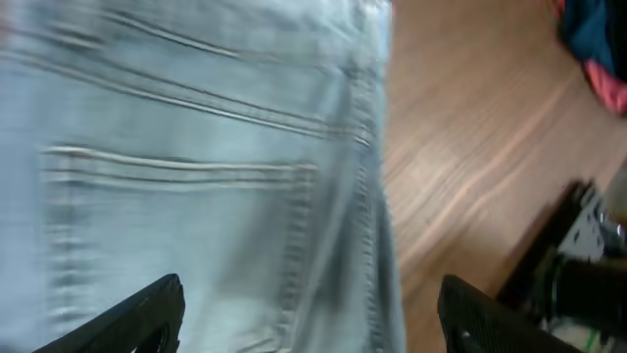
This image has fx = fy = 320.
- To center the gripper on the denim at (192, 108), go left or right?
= left
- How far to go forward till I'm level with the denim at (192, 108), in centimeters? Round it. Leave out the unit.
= 13
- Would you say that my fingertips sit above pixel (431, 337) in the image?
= yes
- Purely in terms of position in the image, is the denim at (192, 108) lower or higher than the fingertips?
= higher
